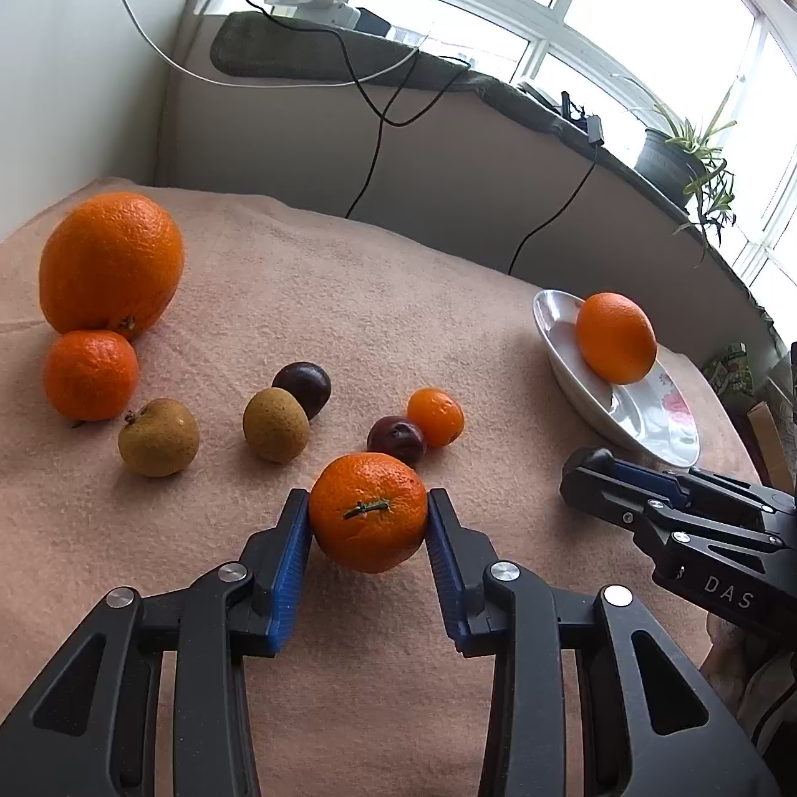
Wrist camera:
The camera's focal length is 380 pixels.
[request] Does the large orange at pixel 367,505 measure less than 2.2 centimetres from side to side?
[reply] No
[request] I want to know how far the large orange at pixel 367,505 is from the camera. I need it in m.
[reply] Looks like 0.101 metres.
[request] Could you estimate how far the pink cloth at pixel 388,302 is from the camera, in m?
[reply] 0.241 metres or so.
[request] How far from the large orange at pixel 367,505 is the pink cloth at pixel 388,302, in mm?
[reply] Looks like 168 millimetres.
